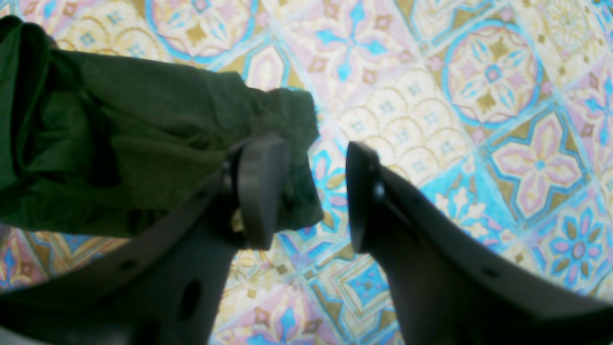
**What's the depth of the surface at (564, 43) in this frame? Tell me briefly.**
22 centimetres or so.

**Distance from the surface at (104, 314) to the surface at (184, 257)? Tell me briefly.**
That's roughly 2 centimetres.

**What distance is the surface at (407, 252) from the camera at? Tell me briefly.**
The camera is 7 centimetres from the surface at (407, 252).

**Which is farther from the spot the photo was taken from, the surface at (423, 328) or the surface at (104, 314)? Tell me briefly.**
Probably the surface at (423, 328).

